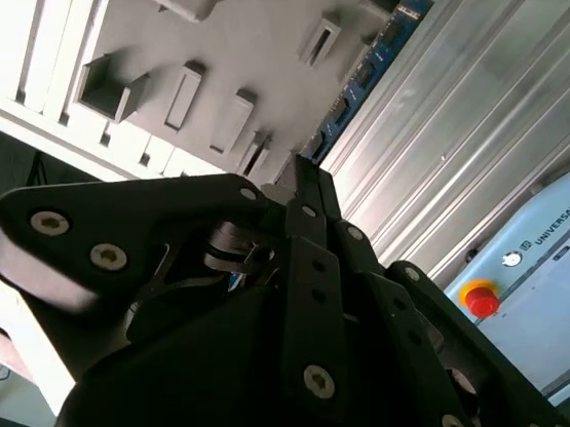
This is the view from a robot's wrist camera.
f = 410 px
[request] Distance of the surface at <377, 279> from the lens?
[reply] That's 4.1in.
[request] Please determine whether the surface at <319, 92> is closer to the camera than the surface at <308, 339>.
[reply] no
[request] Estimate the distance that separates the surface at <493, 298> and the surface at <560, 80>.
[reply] Roughly 7.8in.
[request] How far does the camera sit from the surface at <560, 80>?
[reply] It's about 13.0in away.
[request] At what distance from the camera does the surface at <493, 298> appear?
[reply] The surface at <493, 298> sits about 15.1in away.
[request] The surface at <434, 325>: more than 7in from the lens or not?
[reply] no
